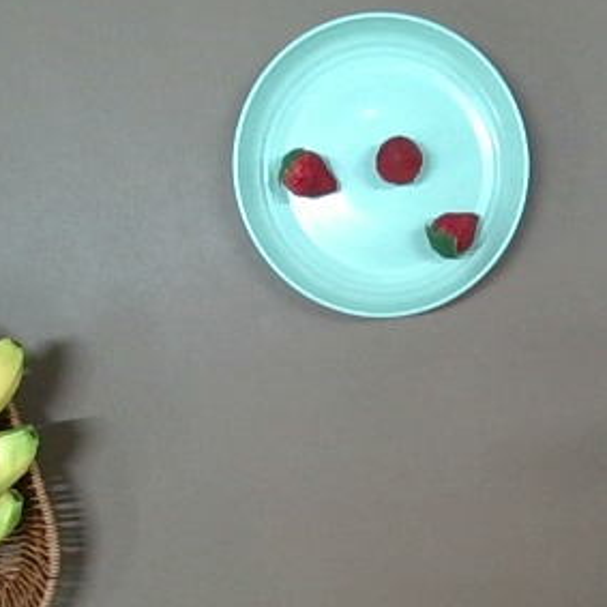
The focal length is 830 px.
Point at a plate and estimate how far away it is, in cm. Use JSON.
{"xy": [367, 78], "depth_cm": 56.4}
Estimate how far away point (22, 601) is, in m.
0.623
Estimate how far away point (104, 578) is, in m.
0.638
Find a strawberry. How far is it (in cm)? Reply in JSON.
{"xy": [305, 174], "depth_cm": 55.3}
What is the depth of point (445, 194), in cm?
57.7
